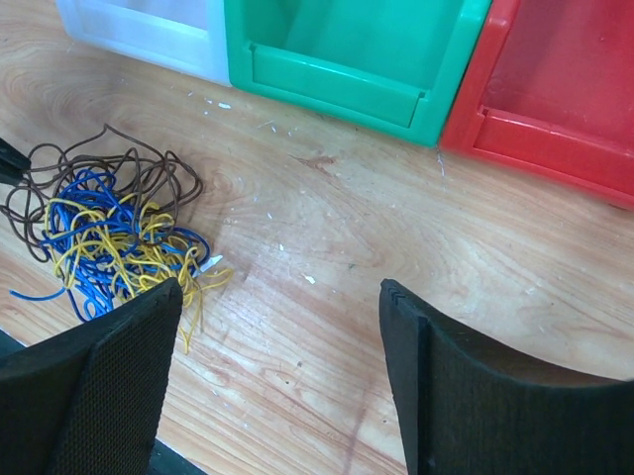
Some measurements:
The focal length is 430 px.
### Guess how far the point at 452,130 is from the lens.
Roughly 20.8 cm

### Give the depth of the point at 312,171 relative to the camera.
Roughly 26.1 cm

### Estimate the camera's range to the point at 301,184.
Roughly 26.2 cm

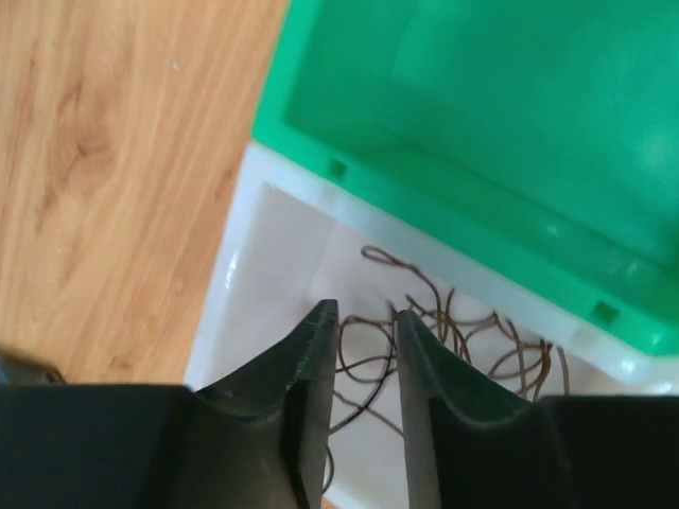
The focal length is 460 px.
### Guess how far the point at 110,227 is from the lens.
Roughly 32.1 cm

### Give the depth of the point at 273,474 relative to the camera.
Roughly 5.9 cm

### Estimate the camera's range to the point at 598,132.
Roughly 17.3 cm

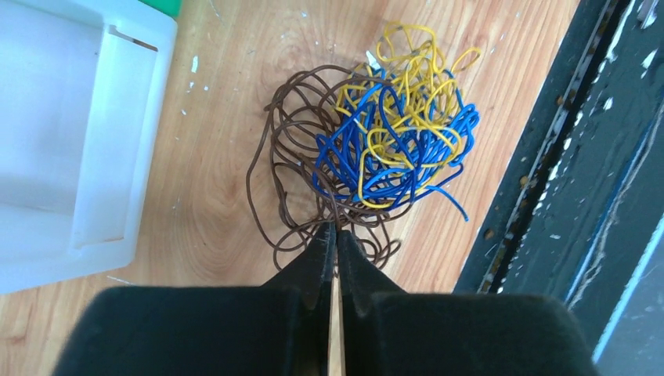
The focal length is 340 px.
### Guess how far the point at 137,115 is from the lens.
Roughly 15.0 cm

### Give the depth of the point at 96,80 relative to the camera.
Roughly 13.5 cm

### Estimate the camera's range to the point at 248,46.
Roughly 18.6 cm

